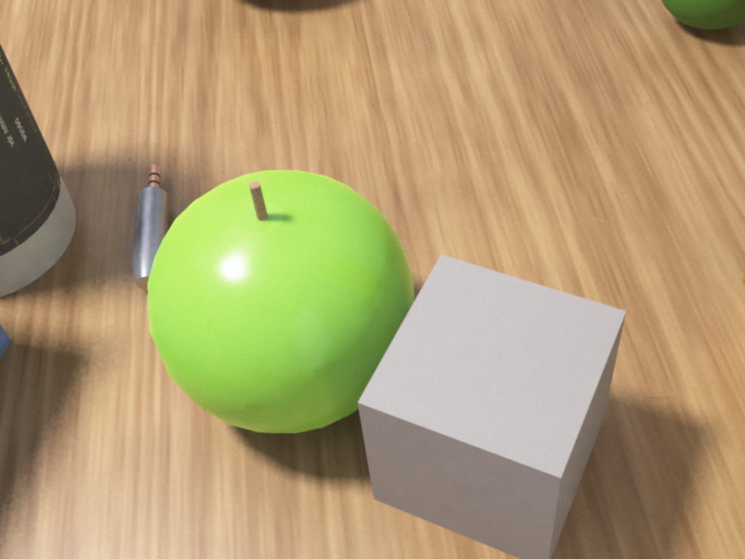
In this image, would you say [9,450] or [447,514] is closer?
[447,514]

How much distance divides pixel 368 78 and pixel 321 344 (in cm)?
15.4

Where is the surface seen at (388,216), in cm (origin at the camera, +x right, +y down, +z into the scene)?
(0.5, -1.9, 29.0)

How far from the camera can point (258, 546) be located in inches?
8.87

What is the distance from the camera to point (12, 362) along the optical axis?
0.873 feet

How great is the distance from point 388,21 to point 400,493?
19.7cm

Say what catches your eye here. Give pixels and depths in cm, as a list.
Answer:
- plug (149, 226): 28.2 cm

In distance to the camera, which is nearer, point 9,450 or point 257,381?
point 257,381

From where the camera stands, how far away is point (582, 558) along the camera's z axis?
21.7cm

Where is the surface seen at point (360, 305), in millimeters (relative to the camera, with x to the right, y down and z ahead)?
(-3, 6, 208)

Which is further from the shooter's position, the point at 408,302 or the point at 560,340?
the point at 408,302

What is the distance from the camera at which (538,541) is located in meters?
0.207

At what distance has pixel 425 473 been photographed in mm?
208

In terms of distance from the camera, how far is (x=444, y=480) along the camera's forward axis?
20.6cm

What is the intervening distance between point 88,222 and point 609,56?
0.184 metres

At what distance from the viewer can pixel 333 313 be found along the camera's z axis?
0.205 meters

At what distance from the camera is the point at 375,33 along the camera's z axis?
35.0cm

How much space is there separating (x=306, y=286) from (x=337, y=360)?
0.059 feet
